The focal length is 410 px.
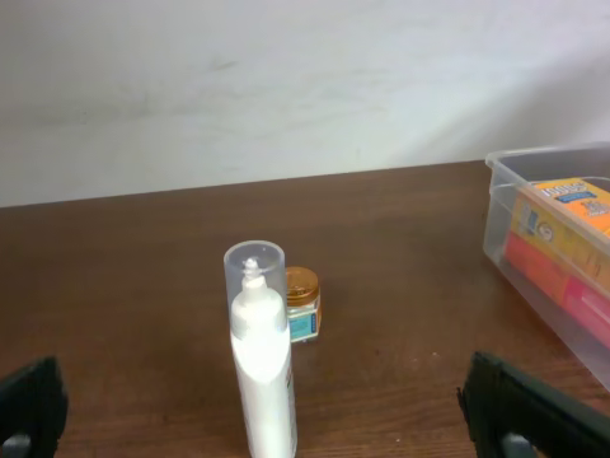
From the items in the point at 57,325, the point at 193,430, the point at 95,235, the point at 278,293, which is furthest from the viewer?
the point at 95,235

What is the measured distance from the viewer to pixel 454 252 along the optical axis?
44.2 centimetres

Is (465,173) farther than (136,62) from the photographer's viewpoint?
Yes

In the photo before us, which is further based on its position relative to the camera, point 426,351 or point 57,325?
point 57,325

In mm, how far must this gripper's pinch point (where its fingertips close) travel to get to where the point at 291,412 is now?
149

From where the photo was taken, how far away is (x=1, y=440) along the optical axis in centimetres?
6.8

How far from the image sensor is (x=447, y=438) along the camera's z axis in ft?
0.864

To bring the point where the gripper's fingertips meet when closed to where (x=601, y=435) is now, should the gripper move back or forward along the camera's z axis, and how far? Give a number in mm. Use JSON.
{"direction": "back", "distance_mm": 31}

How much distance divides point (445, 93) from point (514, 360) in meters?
0.409

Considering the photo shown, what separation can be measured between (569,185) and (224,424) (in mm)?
338

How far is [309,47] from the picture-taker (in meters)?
0.548

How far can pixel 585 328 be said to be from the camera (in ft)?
1.015

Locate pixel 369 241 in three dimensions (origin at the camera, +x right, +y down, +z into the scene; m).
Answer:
(0.070, 0.013, 0.468)

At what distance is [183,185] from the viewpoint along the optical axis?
619 mm

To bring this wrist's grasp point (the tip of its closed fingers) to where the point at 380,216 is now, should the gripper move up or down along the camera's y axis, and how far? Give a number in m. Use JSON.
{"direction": "up", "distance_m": 0.049}

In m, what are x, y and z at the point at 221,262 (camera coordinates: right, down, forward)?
(-0.091, 0.036, 0.442)

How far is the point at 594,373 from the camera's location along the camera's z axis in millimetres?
302

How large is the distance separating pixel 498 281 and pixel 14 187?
0.655m

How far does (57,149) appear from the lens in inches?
22.33

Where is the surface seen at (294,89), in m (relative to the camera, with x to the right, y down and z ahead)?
(-0.016, -0.193, 0.572)

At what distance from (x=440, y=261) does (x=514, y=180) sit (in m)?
0.107

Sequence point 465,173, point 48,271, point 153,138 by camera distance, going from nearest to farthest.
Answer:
1. point 48,271
2. point 153,138
3. point 465,173

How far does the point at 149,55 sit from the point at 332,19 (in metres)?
0.243

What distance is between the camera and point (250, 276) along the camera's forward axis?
0.604ft

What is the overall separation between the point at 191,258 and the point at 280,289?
0.280 metres

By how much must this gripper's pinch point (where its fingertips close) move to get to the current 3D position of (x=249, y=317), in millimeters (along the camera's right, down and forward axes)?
(-16, 7, 93)

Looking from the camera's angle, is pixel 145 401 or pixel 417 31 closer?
pixel 145 401
